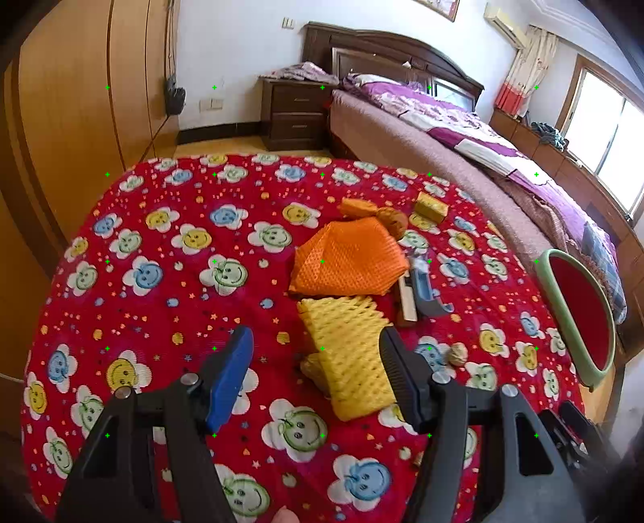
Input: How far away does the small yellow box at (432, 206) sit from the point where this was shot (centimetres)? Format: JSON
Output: {"value_cm": 27.3}
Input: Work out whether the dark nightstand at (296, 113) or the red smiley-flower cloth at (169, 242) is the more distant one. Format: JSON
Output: {"value": "dark nightstand"}
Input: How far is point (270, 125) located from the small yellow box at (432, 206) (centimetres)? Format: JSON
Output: {"value_cm": 147.7}
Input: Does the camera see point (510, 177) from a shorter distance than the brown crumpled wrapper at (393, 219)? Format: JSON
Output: {"value": false}
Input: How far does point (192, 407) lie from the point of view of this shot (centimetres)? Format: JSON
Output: {"value_cm": 6.1}
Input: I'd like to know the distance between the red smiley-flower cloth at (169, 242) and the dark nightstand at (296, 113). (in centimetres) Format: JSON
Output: {"value_cm": 153.5}
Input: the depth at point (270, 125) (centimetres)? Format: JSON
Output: {"value_cm": 140.3}
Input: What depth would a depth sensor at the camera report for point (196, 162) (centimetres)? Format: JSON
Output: {"value_cm": 29.2}
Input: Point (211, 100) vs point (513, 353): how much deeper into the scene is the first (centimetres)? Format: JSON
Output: {"value_cm": 119.6}
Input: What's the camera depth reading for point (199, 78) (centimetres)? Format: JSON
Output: {"value_cm": 119.1}
